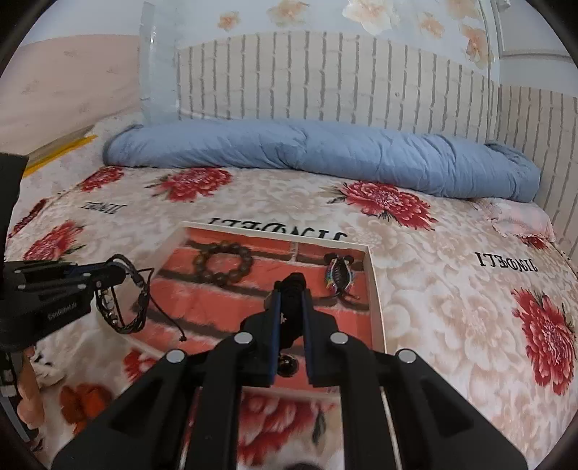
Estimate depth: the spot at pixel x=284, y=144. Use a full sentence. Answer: The distance from the camera to the spot at pixel x=284, y=144 is 67.5 centimeters.
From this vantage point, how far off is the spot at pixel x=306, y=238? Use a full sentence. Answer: The spot at pixel x=306, y=238 lies at roughly 35.7 centimeters from the camera.
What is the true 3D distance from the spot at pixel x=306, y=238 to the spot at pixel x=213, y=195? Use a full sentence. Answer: distance from the spot at pixel x=306, y=238 to the spot at pixel x=213, y=195 is roughly 32.9 centimeters
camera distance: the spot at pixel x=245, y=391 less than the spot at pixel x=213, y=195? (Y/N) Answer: Y
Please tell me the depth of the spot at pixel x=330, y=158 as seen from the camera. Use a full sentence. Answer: The depth of the spot at pixel x=330, y=158 is 65.7 centimeters.
